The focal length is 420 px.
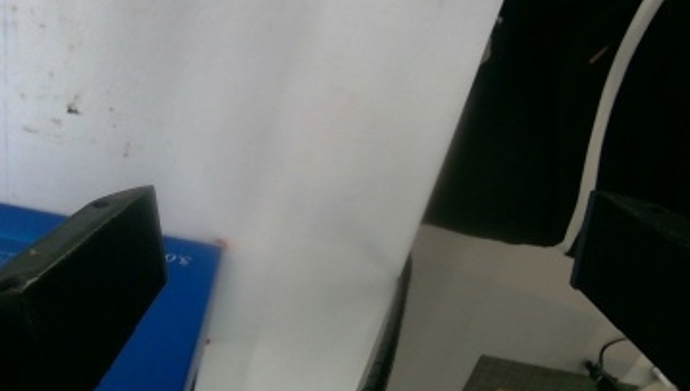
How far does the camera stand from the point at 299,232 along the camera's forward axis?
321mm

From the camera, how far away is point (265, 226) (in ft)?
1.03

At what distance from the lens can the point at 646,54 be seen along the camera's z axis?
1.233 feet

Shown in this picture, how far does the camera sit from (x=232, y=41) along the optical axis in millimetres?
262

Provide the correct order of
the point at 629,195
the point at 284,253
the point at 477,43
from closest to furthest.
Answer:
the point at 477,43, the point at 284,253, the point at 629,195

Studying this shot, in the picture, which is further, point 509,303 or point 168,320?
point 509,303

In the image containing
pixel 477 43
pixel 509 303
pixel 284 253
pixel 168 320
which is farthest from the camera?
pixel 509 303

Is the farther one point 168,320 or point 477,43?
point 477,43

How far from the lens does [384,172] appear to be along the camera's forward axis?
312 mm

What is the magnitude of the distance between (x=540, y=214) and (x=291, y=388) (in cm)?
31.6

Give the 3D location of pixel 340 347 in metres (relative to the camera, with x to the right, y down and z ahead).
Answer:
(-0.005, 0.134, 0.370)

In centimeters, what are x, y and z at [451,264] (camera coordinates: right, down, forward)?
(28.1, 18.3, 112.5)

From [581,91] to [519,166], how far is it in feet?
0.29

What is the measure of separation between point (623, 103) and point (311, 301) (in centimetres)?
34.0

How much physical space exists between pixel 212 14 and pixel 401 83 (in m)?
0.13

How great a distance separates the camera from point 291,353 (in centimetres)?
36.5

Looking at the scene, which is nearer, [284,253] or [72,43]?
[72,43]

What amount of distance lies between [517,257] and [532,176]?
0.78 m

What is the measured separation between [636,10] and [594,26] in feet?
0.10

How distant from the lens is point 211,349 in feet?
1.16

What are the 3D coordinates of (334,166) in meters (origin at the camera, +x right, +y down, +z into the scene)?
(-0.008, -0.021, 0.304)

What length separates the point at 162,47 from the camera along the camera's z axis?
10.12 inches

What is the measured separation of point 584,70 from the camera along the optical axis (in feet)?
1.30
